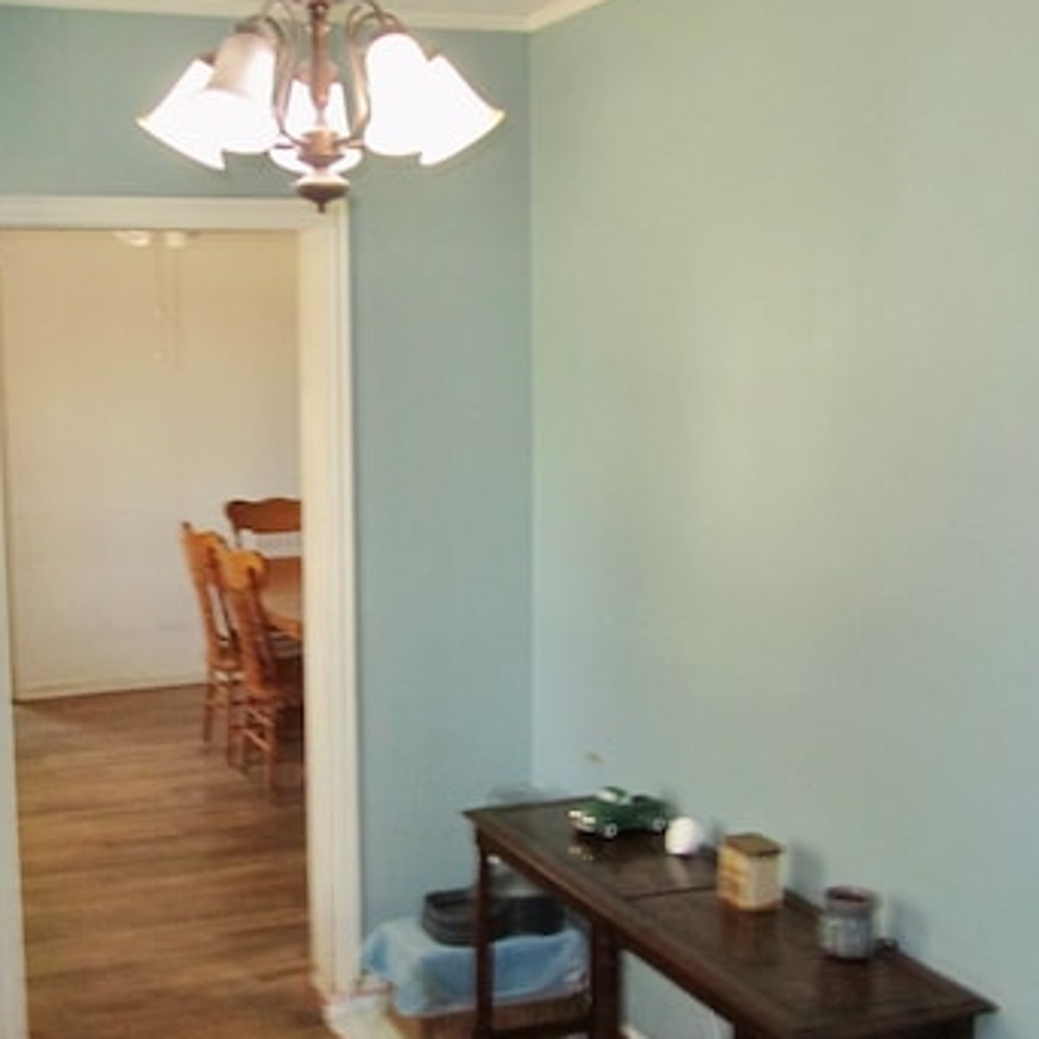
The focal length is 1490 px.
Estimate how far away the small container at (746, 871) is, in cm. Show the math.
Edge pixels: (750, 832), (750, 912)
Physical span ≈ 15.9 cm
Span in the image = 912 - 832 = 80 px
Distance from the camera = focal length * physical span / span in the image = 1490 * 15.9 / 80 = 296.1 cm
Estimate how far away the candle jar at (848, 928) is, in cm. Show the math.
Edge pixels: (848, 886), (848, 961)
Physical span ≈ 13.7 cm
Span in the image = 961 - 886 = 75 px
Distance from the camera = focal length * physical span / span in the image = 1490 * 13.7 / 75 = 272.2 cm
